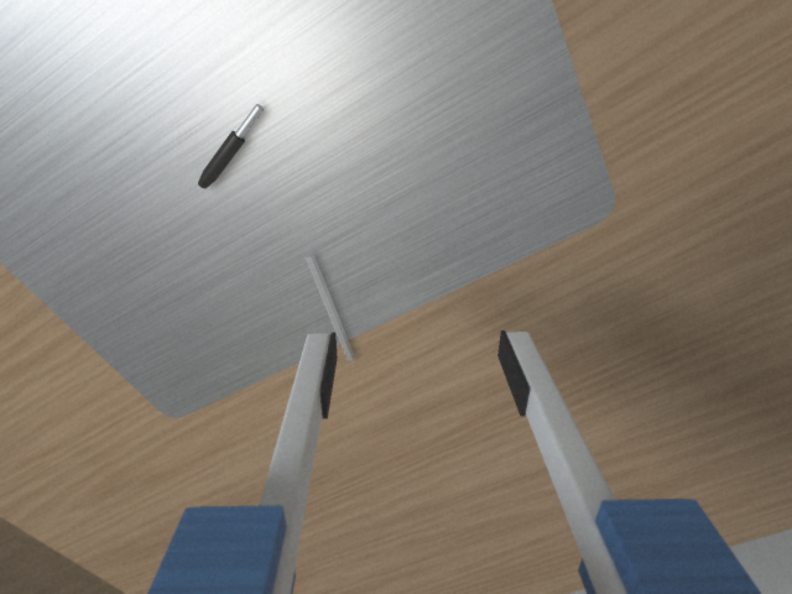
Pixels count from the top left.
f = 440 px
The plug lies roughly 5.3 inches from the fingertips.
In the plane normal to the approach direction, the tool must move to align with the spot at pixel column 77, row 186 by 6.6 inches left and 1.0 inches up.
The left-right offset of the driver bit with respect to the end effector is 1.7 inches left.
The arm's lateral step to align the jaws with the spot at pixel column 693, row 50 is 4.9 inches right.
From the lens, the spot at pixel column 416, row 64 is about 7.7 inches away.
